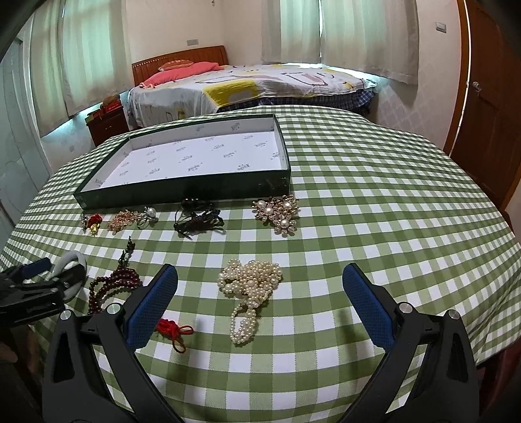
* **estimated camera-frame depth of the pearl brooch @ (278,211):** 19.7 cm
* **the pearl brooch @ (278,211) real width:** 4.1 cm
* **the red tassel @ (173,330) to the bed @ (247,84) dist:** 77.1 cm
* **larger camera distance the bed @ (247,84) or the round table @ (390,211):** the bed
